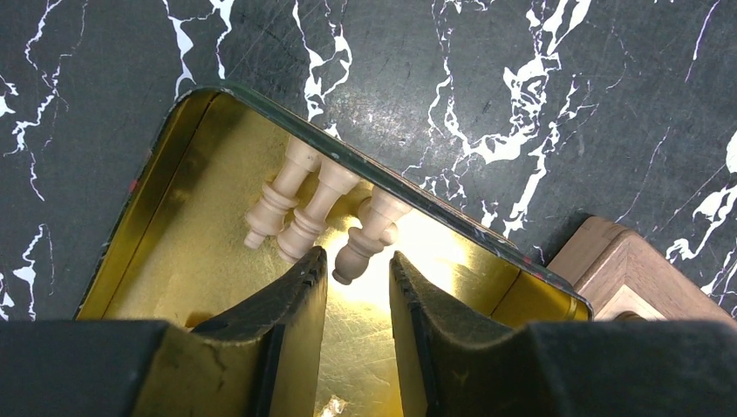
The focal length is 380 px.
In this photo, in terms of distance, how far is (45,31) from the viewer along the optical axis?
0.442 feet

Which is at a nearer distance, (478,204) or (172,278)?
(172,278)

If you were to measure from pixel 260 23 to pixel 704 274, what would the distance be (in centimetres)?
28.0

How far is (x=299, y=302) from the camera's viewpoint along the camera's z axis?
8.9cm

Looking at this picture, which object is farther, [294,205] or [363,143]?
[363,143]

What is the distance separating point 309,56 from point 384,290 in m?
0.11

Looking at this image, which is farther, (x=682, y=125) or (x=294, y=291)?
(x=682, y=125)

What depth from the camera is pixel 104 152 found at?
149 mm

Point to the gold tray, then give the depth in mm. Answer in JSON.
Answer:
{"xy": [174, 235], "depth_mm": 161}

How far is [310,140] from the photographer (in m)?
0.13

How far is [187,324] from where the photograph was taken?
174 mm

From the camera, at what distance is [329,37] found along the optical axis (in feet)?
0.50

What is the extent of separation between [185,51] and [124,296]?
109mm

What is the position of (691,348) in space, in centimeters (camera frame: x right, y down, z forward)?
(2.8, 1.2, 3.2)

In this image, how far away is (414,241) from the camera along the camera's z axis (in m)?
0.18

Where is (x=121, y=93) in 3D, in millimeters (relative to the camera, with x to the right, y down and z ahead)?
(-97, -45, 145)

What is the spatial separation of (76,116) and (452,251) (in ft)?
0.56

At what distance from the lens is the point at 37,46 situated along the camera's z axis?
13.6 centimetres
